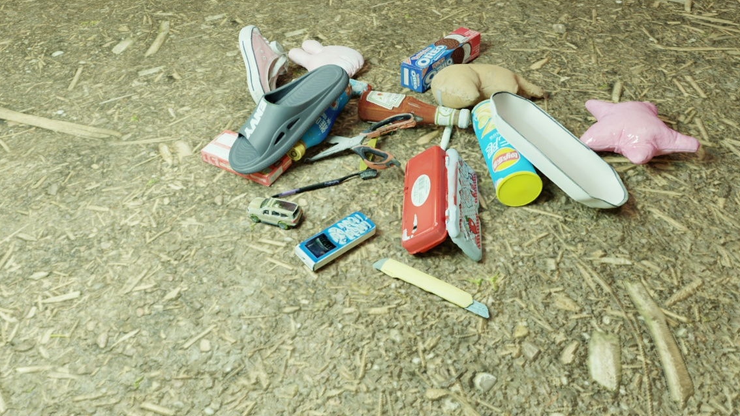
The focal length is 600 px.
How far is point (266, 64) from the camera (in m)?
1.206
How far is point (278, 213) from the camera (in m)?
0.945
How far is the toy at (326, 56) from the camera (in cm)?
128.8
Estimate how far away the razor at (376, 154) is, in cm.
108.0
